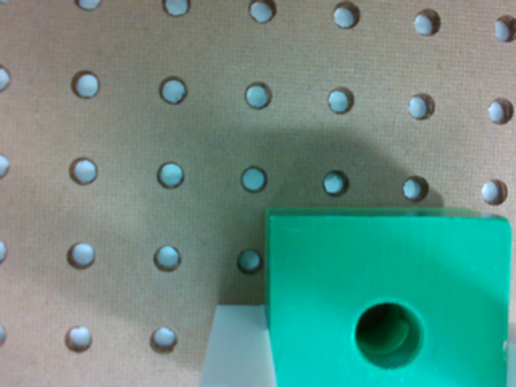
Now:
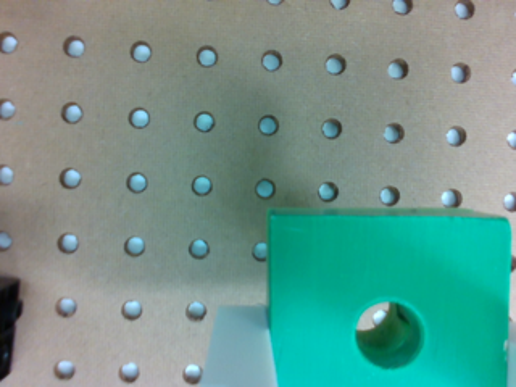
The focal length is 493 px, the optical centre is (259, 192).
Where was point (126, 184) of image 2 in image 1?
[69, 173]
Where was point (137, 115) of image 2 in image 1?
[83, 80]
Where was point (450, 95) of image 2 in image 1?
[494, 58]
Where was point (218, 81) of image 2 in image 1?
[191, 36]
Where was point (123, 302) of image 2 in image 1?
[67, 329]
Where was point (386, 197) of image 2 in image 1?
[410, 190]
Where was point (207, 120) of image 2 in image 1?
[176, 88]
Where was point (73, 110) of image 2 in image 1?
[0, 76]
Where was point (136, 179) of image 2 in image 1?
[82, 167]
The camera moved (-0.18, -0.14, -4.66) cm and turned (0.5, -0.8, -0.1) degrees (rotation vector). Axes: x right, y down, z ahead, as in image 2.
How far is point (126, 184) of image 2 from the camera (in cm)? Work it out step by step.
Same point in image 1: (69, 173)
Lens distortion: small
Without the rotation = (69, 173) rotated by (-0.5, 0.8, 0.1) degrees = (77, 177)
Parallax in x = 77 - 126 = -49 px
Pixels from centre = 77 - 259 = -182 px
Depth = (focal length · move right - pixels from centre · move ahead) / parallax = (493 · (-0.18) - (-182) · (-4.66)) / (-49) = (-88.74 - 848.12) / (-49) = -936.86 / (-49) = 19.1 cm
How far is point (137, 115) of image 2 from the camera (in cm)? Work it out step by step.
Same point in image 1: (83, 80)
Lens distortion: small
Without the rotation = (83, 80) rotated by (-0.5, 0.8, 0.1) degrees = (91, 85)
Parallax in x = 91 - 137 = -46 px
Pixels from centre = 91 - 259 = -168 px
Depth = (focal length · move right - pixels from centre · move ahead) / parallax = (493 · (-0.18) - (-168) · (-4.66)) / (-46) = (-88.74 - 782.88) / (-46) = -871.62 / (-46) = 18.9 cm
